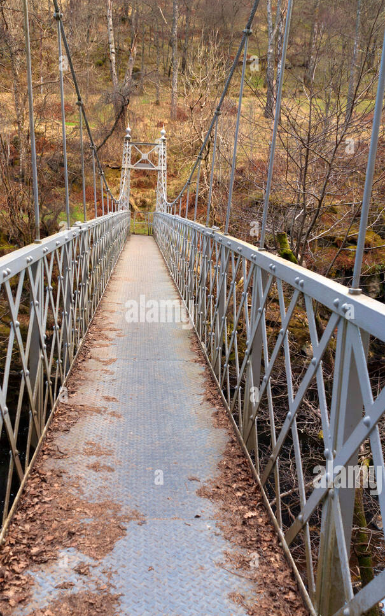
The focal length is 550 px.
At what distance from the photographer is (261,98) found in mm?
7555

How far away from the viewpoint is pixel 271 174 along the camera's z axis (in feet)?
7.80

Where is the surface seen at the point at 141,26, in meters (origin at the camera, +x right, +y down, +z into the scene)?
(-2.41, -13.04, 26.26)

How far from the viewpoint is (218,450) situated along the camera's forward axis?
2636 millimetres

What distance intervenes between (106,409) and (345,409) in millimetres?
1917

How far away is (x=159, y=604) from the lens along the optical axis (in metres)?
1.57

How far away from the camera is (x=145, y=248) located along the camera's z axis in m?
14.2

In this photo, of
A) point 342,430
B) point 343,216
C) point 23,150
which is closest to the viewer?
point 342,430

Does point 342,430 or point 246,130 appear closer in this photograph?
point 342,430

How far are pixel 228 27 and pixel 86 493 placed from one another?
22.3 metres

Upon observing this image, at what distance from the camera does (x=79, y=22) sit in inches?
741

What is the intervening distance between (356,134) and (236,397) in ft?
17.7

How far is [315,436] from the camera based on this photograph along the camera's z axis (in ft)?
17.4

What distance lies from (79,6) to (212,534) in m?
20.6

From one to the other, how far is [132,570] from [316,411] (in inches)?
158

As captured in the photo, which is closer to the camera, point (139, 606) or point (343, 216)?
point (139, 606)

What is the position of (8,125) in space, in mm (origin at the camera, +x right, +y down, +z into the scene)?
(-4009, -3947, 11966)

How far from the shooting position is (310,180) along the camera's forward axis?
740cm

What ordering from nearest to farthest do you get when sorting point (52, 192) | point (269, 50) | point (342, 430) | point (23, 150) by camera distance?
point (342, 430) → point (23, 150) → point (52, 192) → point (269, 50)

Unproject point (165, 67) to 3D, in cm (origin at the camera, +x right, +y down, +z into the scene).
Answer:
(-130, -1128, 2658)

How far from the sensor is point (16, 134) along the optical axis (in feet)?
41.1

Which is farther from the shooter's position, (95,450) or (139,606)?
(95,450)

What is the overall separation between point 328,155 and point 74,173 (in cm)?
1192
